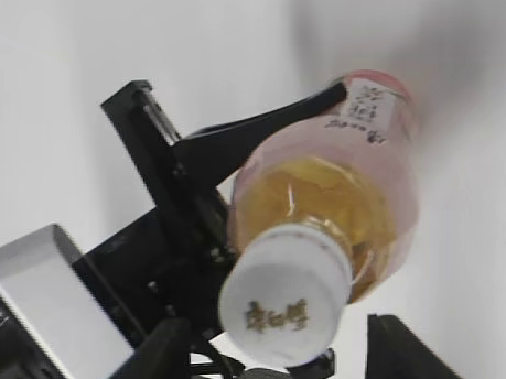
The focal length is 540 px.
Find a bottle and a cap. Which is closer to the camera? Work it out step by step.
Bottle: at (323, 213), depth ≈ 15.4 cm
Cap: at (284, 295), depth ≈ 12.7 cm
Depths: 12.7 < 15.4
Answer: cap
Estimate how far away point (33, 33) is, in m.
0.529
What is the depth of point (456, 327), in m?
0.347
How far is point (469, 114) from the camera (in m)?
0.305
